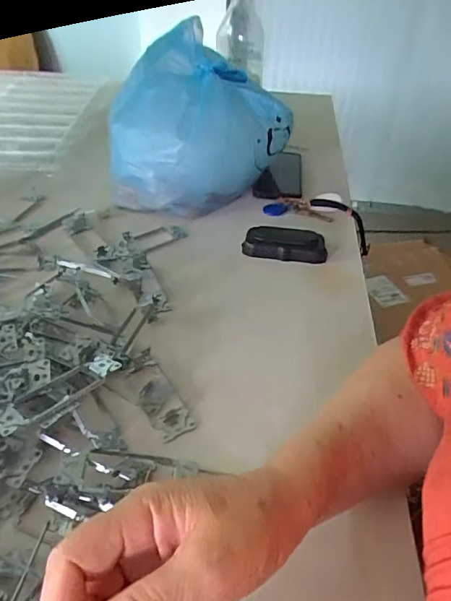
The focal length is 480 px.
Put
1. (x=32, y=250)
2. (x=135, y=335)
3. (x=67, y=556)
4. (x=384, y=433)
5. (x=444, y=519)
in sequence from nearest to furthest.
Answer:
(x=67, y=556), (x=444, y=519), (x=384, y=433), (x=135, y=335), (x=32, y=250)

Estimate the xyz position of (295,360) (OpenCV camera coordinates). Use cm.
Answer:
(7.7, 6.5, 52.1)

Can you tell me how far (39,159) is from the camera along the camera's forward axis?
27.68 inches

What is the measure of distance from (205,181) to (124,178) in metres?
0.12

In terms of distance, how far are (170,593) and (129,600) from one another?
0.060 feet

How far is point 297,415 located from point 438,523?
0.22 m

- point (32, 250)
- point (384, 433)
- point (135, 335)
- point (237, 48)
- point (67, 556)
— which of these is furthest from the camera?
point (237, 48)

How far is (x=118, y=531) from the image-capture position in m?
0.23

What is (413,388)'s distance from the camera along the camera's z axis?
1.208 ft

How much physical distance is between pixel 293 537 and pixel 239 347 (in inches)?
10.71

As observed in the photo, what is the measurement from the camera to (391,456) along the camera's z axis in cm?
34.3

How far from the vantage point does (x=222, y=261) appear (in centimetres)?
63.8

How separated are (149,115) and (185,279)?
262 millimetres

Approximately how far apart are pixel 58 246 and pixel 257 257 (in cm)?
26.1

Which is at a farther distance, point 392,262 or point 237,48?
point 392,262

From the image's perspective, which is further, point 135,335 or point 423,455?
point 135,335

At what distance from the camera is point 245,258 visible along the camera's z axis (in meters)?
0.62

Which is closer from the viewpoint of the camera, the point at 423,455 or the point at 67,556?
the point at 67,556

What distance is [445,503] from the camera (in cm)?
25.1

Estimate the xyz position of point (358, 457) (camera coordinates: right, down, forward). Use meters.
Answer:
(0.091, 0.108, 0.328)

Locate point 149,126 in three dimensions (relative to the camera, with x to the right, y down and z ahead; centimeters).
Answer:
(-10.7, -24.8, 68.1)

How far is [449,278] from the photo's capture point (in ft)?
3.94

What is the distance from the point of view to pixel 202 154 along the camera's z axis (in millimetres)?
688
